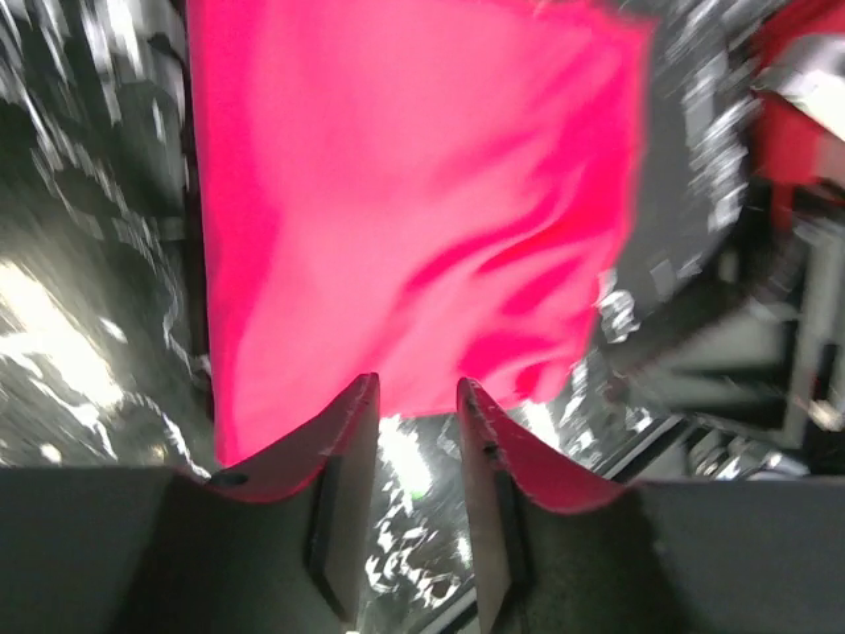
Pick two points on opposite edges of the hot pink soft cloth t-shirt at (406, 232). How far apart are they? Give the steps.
Real span ≈ 18.9 cm
Edge pixels: (205, 232), (626, 232)
Span in the image = 626 - 205 = 421 px
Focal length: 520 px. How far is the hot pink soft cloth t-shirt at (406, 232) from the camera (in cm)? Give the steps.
Depth = focal length × real span / span in the image = 520 × 18.9 / 421 = 23.3 cm
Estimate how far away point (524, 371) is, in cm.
28.1
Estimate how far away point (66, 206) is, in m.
0.189
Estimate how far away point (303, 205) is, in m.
0.195
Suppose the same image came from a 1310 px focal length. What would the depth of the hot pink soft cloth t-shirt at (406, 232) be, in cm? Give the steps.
Depth = focal length × real span / span in the image = 1310 × 18.9 / 421 = 58.8 cm
